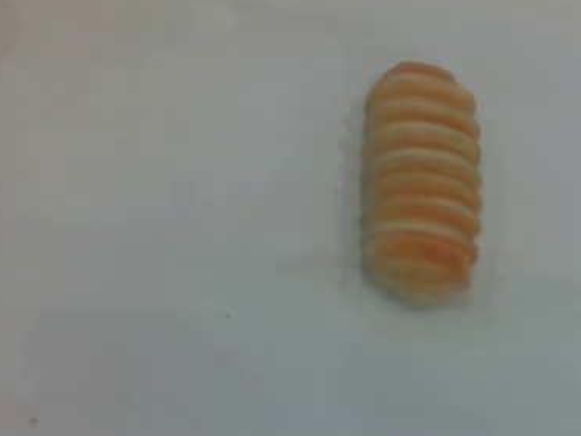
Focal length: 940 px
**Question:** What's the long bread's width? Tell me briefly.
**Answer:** A gripper closing on the long bread needs an opening of about 6.4 cm.

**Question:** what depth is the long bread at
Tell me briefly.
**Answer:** In camera coordinates, the long bread has a depth of 47.9 cm.

